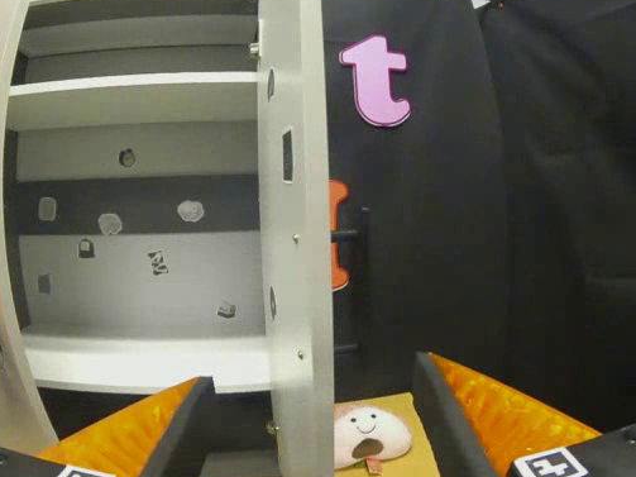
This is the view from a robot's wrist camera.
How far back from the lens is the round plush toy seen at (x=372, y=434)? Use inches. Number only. 18.6
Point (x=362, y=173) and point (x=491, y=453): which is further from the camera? point (x=362, y=173)
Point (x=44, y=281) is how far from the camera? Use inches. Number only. 17.7
